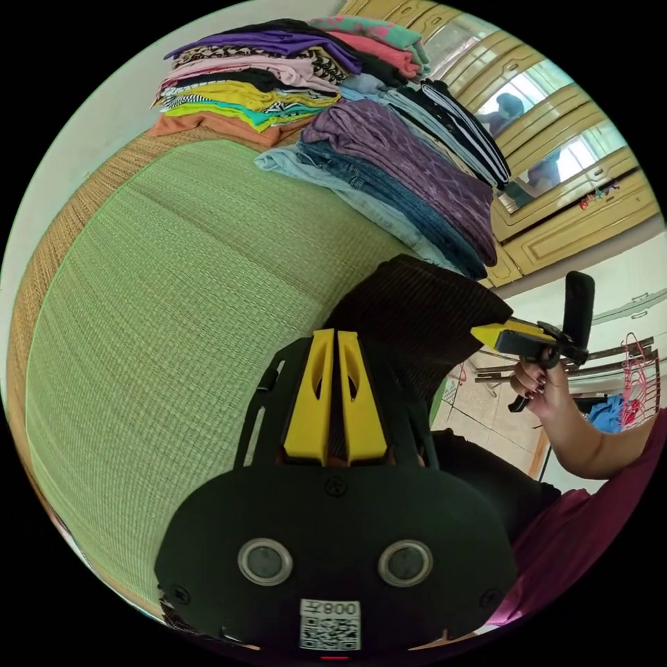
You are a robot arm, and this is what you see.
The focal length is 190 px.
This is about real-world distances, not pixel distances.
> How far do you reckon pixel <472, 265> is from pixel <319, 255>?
It comes to 19.0 inches.
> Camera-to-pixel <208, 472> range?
About 12.3 inches.
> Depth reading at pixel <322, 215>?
Pixel <322, 215> sits about 19.9 inches away.
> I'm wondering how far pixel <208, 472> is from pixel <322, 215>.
Somewhere around 28.5 inches.
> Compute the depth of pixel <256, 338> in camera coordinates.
Close to 15.7 inches.
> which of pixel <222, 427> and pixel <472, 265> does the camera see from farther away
The more distant is pixel <472, 265>.
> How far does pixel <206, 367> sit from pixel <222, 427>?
About 5.1 inches, straight-line.
